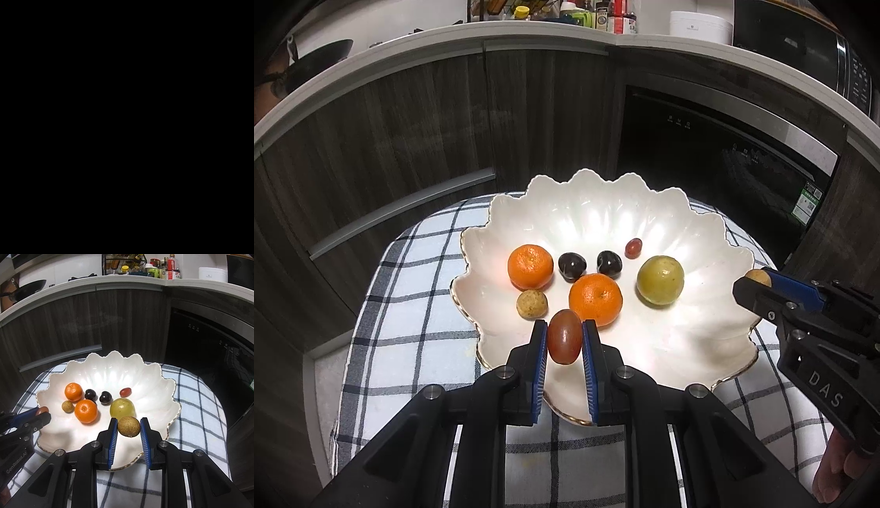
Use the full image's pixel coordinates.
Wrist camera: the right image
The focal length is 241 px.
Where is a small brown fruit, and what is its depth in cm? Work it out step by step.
Pixel: (532, 303)
Endpoints: (516, 304), (548, 304)
Size in pixels = 548 − 516 = 32 px
Physical size ≈ 2.8 cm
Depth = focal length × physical size / size in pixels = 241 × 2.8 / 32 = 21.1 cm
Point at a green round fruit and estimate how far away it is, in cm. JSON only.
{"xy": [660, 278], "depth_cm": 20.8}
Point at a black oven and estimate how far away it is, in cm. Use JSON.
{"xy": [723, 156], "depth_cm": 42.4}
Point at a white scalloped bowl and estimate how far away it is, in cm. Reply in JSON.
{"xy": [685, 227], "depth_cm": 26.8}
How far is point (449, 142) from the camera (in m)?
0.466
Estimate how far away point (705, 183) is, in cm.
50.4
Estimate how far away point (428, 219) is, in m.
0.330
